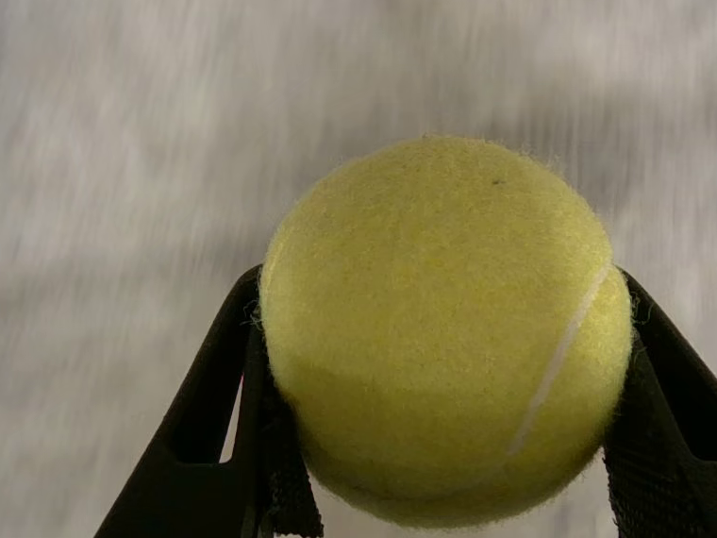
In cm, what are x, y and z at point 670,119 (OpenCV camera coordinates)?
(14.8, -7.1, 29.2)

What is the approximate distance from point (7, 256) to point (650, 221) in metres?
0.33

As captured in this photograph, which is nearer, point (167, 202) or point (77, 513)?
point (167, 202)

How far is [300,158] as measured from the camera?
0.30m

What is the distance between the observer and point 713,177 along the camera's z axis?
305 mm

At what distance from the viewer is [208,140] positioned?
0.29 m

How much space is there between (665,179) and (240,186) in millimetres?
210

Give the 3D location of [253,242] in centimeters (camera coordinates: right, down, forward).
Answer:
(-5.4, -1.3, 31.4)

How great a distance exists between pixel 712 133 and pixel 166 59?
0.844ft

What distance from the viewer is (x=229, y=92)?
28.2 centimetres

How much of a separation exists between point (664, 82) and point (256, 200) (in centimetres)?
20.0

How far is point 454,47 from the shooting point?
0.28 m

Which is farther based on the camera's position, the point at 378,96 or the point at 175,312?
the point at 175,312

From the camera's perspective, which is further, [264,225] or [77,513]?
[77,513]

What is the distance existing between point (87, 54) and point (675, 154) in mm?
276

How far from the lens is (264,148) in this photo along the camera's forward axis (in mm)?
294

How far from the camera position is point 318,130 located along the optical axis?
11.45 inches

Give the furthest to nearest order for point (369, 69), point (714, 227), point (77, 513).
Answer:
point (77, 513) > point (714, 227) > point (369, 69)

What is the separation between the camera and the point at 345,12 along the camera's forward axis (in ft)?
0.89

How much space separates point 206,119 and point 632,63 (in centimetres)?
19.6

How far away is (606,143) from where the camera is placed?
29.7 centimetres

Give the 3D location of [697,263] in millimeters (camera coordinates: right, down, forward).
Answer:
(181, -3, 325)

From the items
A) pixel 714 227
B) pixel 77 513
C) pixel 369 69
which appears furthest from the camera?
pixel 77 513
